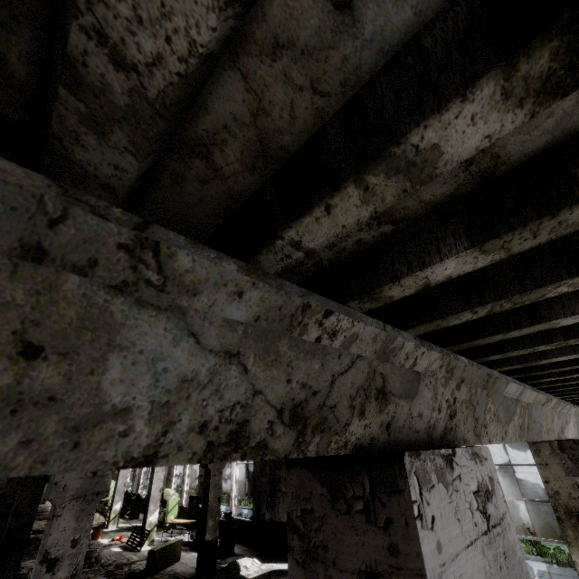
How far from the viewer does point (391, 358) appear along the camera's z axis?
1083mm

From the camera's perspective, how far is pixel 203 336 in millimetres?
625

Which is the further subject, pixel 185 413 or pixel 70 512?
pixel 70 512

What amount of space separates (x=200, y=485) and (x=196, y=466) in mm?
22989

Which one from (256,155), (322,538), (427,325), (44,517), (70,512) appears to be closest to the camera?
(256,155)

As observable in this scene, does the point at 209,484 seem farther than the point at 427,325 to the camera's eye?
Yes

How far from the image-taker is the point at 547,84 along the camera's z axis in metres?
0.51

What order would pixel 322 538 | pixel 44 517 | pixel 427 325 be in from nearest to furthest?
pixel 322 538 < pixel 427 325 < pixel 44 517

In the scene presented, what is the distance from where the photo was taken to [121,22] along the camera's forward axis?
413mm

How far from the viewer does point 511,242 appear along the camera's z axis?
2.97ft

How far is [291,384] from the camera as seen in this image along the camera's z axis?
2.56 ft

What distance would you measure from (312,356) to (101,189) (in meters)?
0.68

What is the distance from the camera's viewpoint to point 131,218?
507 millimetres

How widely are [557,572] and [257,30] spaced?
54.9ft

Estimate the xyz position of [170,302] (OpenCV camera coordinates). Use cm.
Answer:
(-24, 3, 58)

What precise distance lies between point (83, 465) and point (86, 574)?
667 inches

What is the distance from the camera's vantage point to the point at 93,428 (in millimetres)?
496

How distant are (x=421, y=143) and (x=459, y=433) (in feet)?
4.93

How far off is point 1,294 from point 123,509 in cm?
2953

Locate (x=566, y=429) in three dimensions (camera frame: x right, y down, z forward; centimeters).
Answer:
(349, 176, 365)

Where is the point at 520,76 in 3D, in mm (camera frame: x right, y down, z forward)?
(394, -363, 493)

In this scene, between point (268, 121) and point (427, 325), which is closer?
point (268, 121)

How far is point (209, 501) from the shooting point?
37.5 feet
